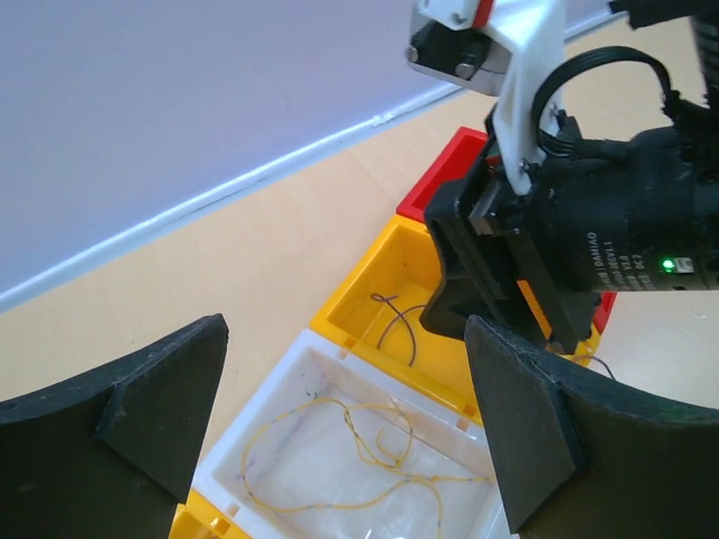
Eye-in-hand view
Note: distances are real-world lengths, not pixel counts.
direct distance pixel (542, 216)–pixel (65, 84)	40.8 cm.
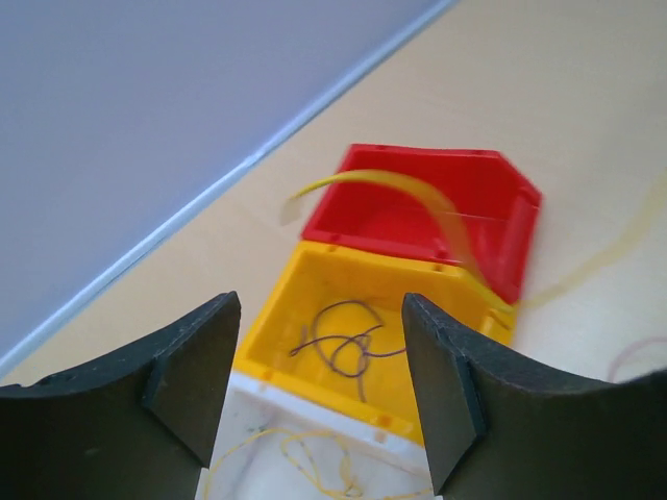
direct distance pixel (318, 85)–pixel (510, 401)	61.6 cm.
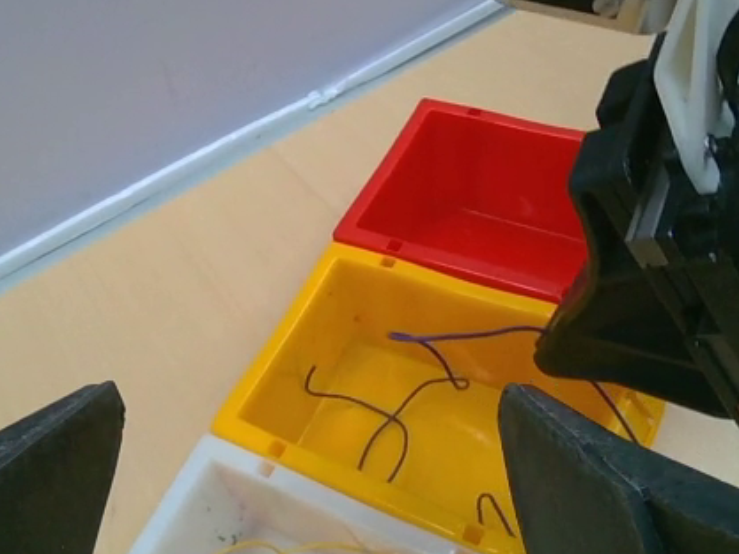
direct distance pixel (202, 284)–pixel (497, 193)	20.0 cm.
